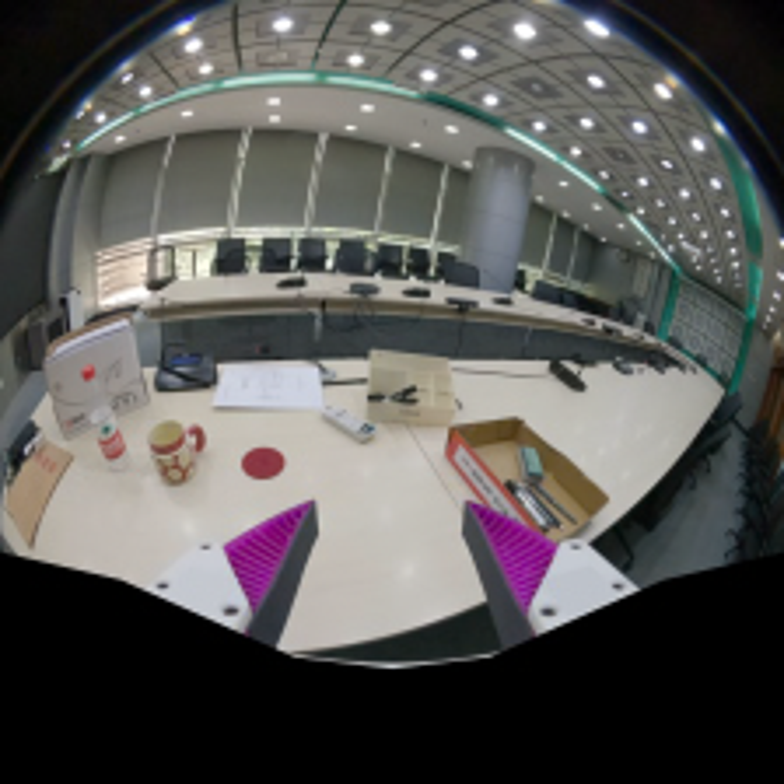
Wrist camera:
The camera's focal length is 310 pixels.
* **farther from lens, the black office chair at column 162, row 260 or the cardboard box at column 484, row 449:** The black office chair.
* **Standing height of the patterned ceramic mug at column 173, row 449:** 4 in.
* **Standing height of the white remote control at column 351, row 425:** 1 in.
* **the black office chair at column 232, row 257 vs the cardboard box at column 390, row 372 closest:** The cardboard box.
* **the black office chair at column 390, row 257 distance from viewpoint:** 210 in.
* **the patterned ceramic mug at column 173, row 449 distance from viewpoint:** 17 in.
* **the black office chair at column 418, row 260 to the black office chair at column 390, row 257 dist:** 27 in.
